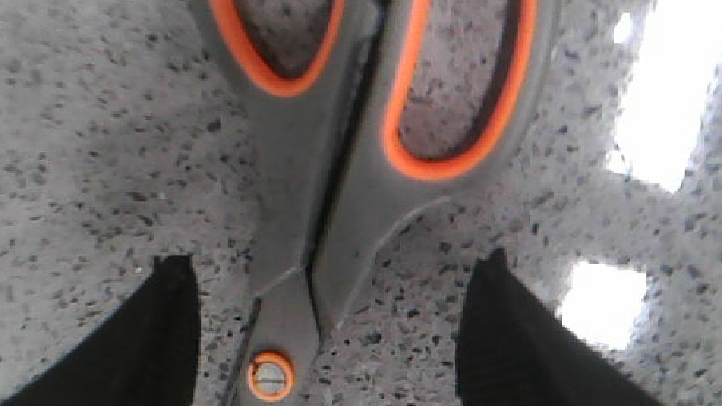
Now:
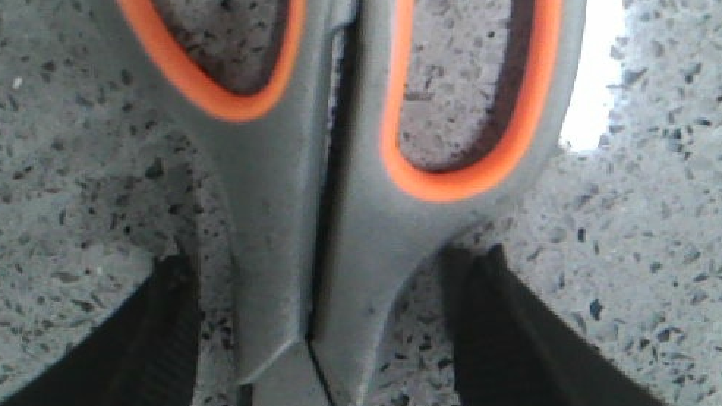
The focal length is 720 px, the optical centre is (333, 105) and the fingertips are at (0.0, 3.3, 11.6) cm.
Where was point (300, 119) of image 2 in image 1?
[325, 101]
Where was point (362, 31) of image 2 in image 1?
[381, 43]
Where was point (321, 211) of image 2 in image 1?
[332, 175]
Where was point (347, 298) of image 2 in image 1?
[340, 241]
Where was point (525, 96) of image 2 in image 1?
[498, 108]
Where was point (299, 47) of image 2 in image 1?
[332, 47]
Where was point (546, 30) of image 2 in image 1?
[519, 58]
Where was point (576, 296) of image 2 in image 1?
[525, 277]
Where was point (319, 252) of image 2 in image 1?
[326, 206]
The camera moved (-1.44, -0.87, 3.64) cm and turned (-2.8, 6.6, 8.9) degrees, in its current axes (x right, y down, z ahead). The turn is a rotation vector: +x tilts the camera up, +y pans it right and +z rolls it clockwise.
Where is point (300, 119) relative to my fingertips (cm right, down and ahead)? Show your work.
Same point in image 1: (325, 101)
Lens distortion: small
Corrected for the turn = (325, 101) rotated by (2.8, -6.6, -8.9) degrees = (239, 73)
Shift in x = 239 − 300 = -61 px
Pixels from centre = 239 − 333 = -94 px
Depth = (focal length × move right − pixels from centre × move ahead) / shift = (720 × (-1.44) − (-94) × 3.64) / (-61) = (-1036.8 − (-342.16)) / (-61) = -694.64 / (-61) = 11.4 cm
Right of the camera = (x − centre x) × depth / focal length = (300 − 333) × 11.4 / 720 = -0.5 cm
Down from the camera = (y − centre y) × depth / focal length = (119 − 105) × 11.4 / 720 = 0.2 cm
Offset = (right, down, depth) − fingertips = (-0.5, 0.2, 11.4) − (0.0, 3.3, 11.6) = (-0.5, -3.1, -0.2) cm
Is that point where the fingertips would close? no
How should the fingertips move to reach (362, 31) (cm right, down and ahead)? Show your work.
Same point in image 1: (381, 43)
Lens distortion: small
Corrected for the turn = (381, 43) rotated by (2.8, -6.6, -8.9) degrees = (285, 7)
Shift in x = 285 − 362 = -77 px
Pixels from centre = 285 − 333 = -48 px
Depth = (focal length × move right − pixels from centre × move ahead) / shift = (720 × (-1.44) − (-48) × 3.64) / (-77) = (-1036.8 − (-174.72)) / (-77) = -862.08 / (-77) = 11.2 cm
Right of the camera = (x − centre x) × depth / focal length = (362 − 333) × 11.2 / 720 = 0.5 cm
Down from the camera = (y − centre y) × depth / focal length = (31 − 105) × 11.2 / 720 = -1.2 cm
Offset = (right, down, depth) − fingertips = (0.5, -1.2, 11.2) − (0.0, 3.3, 11.6) = (0.5, -4.5, -0.4) cm
Is that point where the fingertips would close? no
